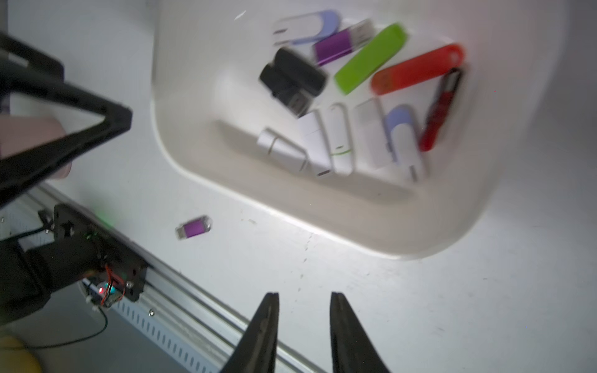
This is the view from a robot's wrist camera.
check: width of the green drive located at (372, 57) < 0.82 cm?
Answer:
No
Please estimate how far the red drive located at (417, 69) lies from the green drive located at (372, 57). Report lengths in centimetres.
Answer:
3.5 cm
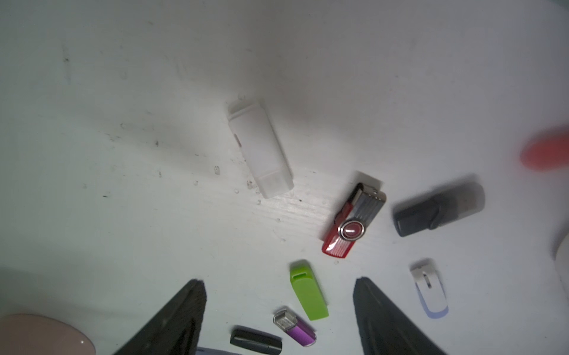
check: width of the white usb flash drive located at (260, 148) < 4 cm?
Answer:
Yes
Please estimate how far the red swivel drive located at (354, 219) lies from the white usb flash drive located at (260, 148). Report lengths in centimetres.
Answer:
7.3 cm
